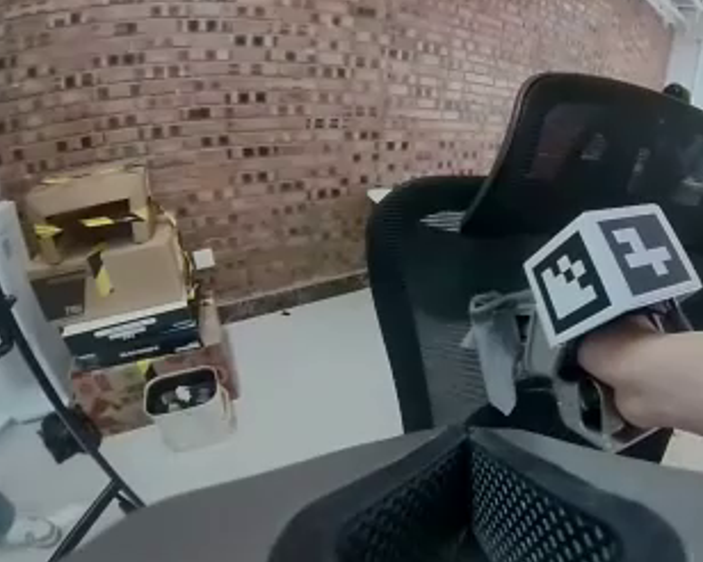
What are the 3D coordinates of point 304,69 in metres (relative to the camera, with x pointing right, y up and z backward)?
(-0.205, 0.733, -1.138)

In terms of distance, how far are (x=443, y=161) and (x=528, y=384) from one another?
139.8cm

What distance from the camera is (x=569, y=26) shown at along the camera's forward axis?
4.238 feet

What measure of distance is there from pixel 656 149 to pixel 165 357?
3.907 feet

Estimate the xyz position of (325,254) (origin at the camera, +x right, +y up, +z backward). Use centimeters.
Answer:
(-11.5, 11.3, -154.6)

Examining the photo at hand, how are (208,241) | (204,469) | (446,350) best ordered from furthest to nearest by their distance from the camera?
(208,241) > (204,469) > (446,350)

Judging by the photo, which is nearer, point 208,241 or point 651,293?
point 651,293

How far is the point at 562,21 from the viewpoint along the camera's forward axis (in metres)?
1.270

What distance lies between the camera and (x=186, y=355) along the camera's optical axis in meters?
1.045

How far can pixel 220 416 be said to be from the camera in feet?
3.310

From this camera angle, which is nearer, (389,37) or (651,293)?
(651,293)

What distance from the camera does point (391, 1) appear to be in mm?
1074

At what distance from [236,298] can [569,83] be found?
147.2cm

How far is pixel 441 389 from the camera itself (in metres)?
0.320

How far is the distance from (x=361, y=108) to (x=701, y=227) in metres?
1.278

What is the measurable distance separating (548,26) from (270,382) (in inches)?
80.62

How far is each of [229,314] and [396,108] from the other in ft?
3.555

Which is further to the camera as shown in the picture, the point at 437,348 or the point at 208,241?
the point at 208,241

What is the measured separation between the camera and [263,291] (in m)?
1.525

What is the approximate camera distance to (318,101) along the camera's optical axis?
3.971ft

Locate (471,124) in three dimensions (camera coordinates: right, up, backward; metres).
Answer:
(0.528, 0.741, -1.444)

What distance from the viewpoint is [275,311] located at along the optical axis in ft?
5.180

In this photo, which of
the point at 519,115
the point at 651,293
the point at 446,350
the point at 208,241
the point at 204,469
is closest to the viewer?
the point at 651,293
